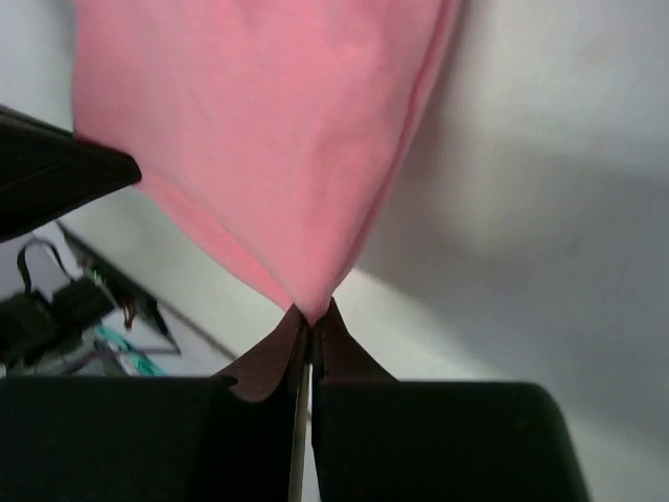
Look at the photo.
**Question:** How far back from the lens is pixel <466, 65>? (in centimeters)
**Answer:** 11.5 centimetres

**Question:** What's the z-distance of pixel <479, 144> from the camera? (in centimeters)
**Answer:** 12.6 centimetres

**Question:** For this image, determine the depth of pixel <151, 319>. (in centimeters)
**Answer:** 51.5 centimetres

**Question:** How much distance lies between pixel <285, 26> and pixel <640, 472>, point to point? (in centimeters)
**Answer:** 21.3 centimetres

**Question:** is pixel <640, 472> behind pixel <285, 26> depth-wise
(Y/N)
**Answer:** Y

**Question:** Distance between pixel <19, 316> and pixel <491, 111> please
(in centimeters)
**Answer:** 51.3 centimetres

